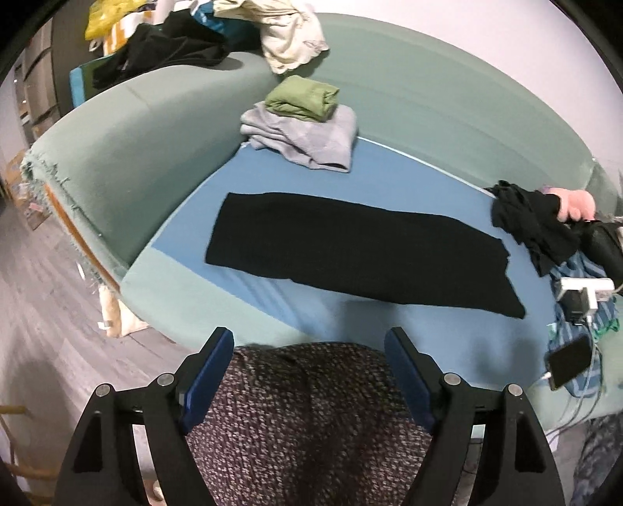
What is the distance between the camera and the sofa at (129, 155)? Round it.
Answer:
Roughly 25 cm.
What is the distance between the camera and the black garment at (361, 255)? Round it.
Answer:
Roughly 35 cm.
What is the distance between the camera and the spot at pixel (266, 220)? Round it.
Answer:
Roughly 38 cm.
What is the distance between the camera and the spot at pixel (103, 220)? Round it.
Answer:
Roughly 25 cm.
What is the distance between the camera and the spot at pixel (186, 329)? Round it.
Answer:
Roughly 28 cm.
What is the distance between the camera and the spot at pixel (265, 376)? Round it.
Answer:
Roughly 23 cm.
